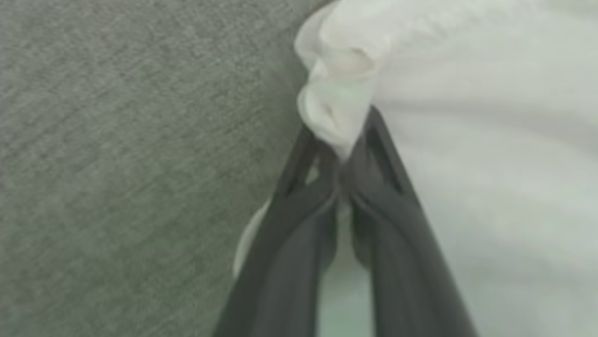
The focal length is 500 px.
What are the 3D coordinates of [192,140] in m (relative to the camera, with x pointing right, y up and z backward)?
(-0.019, 0.005, -0.090)

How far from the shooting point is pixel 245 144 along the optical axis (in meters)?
0.090

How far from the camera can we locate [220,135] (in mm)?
90

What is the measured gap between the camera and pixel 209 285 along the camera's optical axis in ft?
0.318

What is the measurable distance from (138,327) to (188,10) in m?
0.059

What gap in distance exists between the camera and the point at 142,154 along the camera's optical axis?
91 mm

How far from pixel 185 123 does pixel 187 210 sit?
1.6 cm

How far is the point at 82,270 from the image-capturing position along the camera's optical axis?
98 mm

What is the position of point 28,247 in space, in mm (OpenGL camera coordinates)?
(-50, -14, -97)

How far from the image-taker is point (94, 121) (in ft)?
0.297

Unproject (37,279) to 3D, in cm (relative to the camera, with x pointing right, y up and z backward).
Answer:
(-4.8, -2.0, -9.9)

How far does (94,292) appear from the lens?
99 millimetres

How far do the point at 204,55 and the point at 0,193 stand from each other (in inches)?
1.80

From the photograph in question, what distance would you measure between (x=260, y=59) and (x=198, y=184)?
0.082ft

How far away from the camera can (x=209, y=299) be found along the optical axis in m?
0.098

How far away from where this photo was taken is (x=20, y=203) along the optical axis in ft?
0.312
